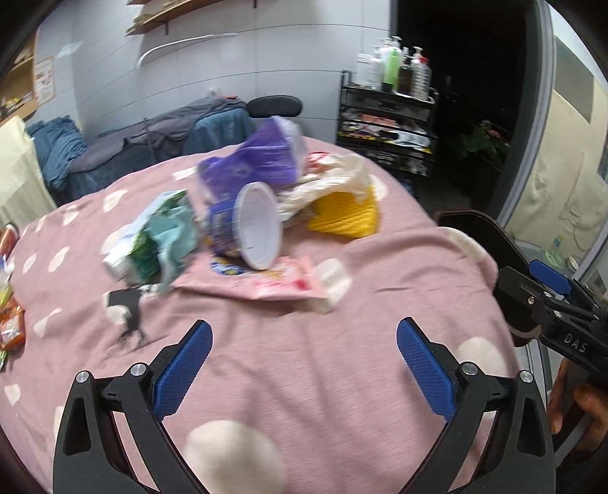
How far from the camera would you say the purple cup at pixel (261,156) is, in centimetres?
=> It's roughly 26.4 cm from the lens.
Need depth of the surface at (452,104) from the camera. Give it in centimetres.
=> 204.0 cm.
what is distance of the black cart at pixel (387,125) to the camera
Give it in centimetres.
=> Maybe 63.4 cm.
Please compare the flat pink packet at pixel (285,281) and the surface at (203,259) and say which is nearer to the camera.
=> Should be the flat pink packet at pixel (285,281).
